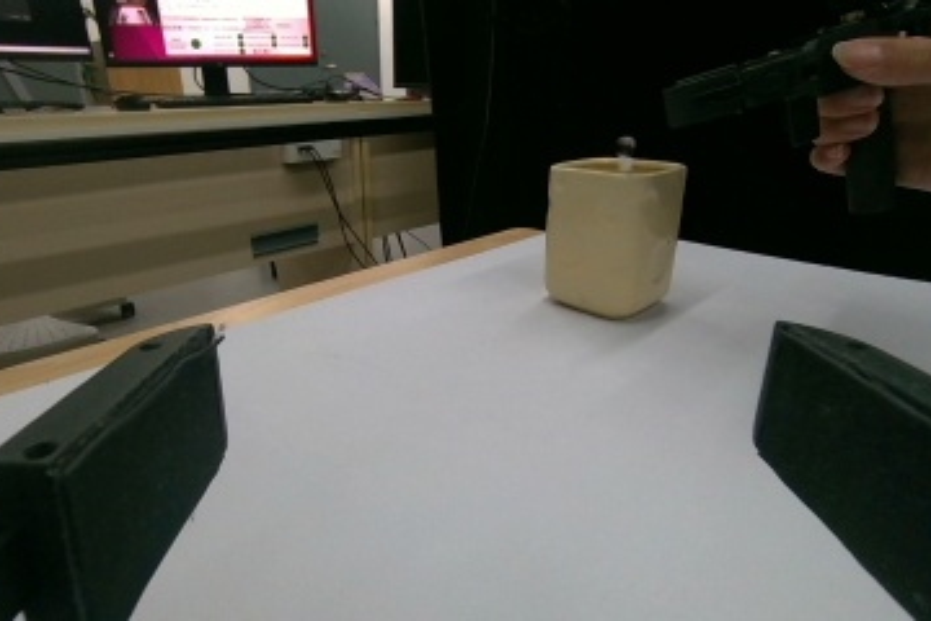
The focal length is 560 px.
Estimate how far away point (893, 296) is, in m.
0.458
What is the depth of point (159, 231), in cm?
134.9
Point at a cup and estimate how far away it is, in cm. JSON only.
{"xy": [614, 195], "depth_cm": 38.9}
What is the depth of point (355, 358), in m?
0.373
